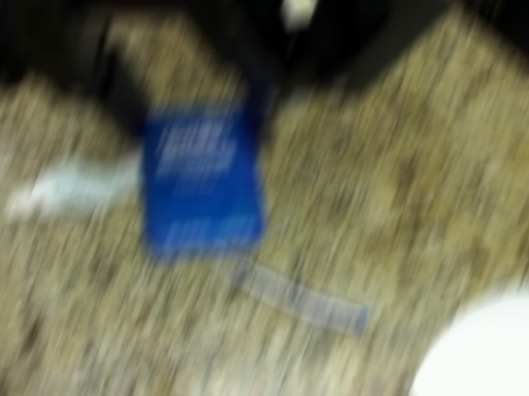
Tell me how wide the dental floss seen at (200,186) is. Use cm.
4.1 centimetres, roughly.
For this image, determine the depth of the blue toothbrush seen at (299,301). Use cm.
Close to 36.3 centimetres.
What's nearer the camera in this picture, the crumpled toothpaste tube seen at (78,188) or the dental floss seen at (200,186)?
The dental floss is the nearer one.
